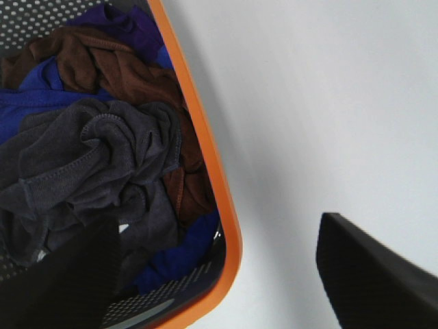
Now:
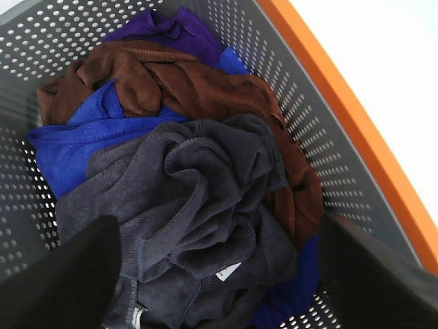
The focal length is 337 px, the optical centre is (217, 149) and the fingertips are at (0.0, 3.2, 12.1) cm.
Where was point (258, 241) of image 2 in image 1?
[148, 210]
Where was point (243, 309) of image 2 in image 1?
[128, 267]
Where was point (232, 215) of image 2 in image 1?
[125, 183]
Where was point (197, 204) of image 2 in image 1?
[88, 166]
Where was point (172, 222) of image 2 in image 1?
[56, 173]
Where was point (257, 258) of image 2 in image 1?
[143, 224]
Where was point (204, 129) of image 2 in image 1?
[117, 108]
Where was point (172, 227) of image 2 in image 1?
[57, 178]
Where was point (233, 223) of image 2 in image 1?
[129, 192]
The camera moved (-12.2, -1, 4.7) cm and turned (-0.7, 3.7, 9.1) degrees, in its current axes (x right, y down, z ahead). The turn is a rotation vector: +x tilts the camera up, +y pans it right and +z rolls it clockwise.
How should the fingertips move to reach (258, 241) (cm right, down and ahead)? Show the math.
Same point in image 1: (148, 210)
Lens distortion: small
With the camera's turn undone = (148, 210) rotated by (0.7, -3.7, -9.1) degrees = (136, 219)
Disparity in x = 136 - 258 = -122 px
Pixels from centre = 136 - 217 = -81 px
Depth = (focal length × move right - pixels from centre × move ahead) / disparity = (337 × (-12.2) - (-81) × 4.7) / (-122) = (-4111.4 - (-380.7)) / (-122) = -3730.7 / (-122) = 30.6 cm
Right of the camera = (x - centre x) × depth / focal length = (258 - 217) × 30.6 / 337 = 3.7 cm
Down from the camera = (y - centre y) × depth / focal length = (241 - 149) × 30.6 / 337 = 8.4 cm
Offset = (right, down, depth) - fingertips = (3.7, 8.4, 30.6) - (0.0, 3.2, 12.1) = (3.7, 5.2, 18.5) cm
Would closing now pinch that exact spot? no
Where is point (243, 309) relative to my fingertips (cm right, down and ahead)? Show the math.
Same point in image 1: (128, 267)
Lens distortion: small
With the camera's turn undone = (128, 267) rotated by (0.7, -3.7, -9.1) degrees = (125, 279)
Disparity in x = 125 - 243 = -118 px
Pixels from centre = 125 - 217 = -92 px
Depth = (focal length × move right - pixels from centre × move ahead) / disparity = (337 × (-12.2) - (-92) × 4.7) / (-118) = (-4111.4 - (-432.4)) / (-118) = -3679 / (-118) = 31.2 cm
Right of the camera ≈ 2.4 cm
Down from the camera ≈ 14.6 cm
Offset = (right, down, depth) - fingertips = (2.4, 14.6, 31.2) - (0.0, 3.2, 12.1) = (2.4, 11.4, 19.1) cm
Would closing now pinch that exact spot? no
